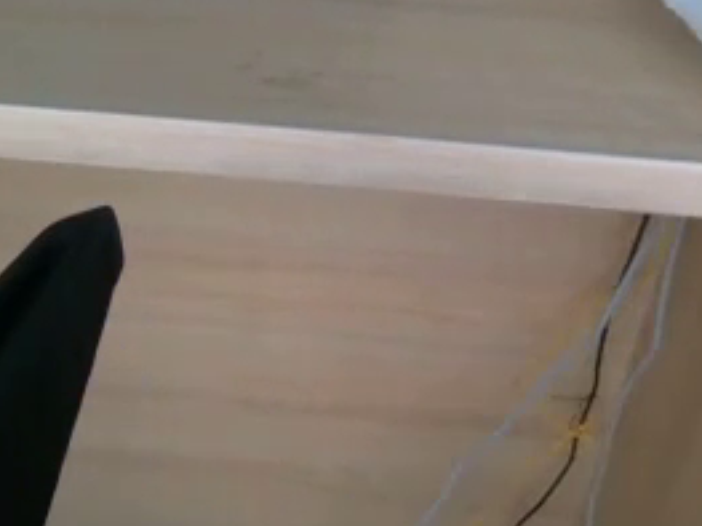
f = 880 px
[request] Depth of point <551, 295> from the viewer?
[reply] 84.4cm
[request] Range to point <575, 113>?
[reply] 26.3cm
[request] distance camera point <25, 105>
[reply] 24.8cm
[request] How far is point <551, 295> from point <391, 273>?
[reply] 16.0cm
[request] Point <671, 62> and point <681, 340>: which one is nearer to the camera?
[reply] Point <671, 62>
[request] From the camera, how far is point <361, 246>?
[reply] 83.0cm
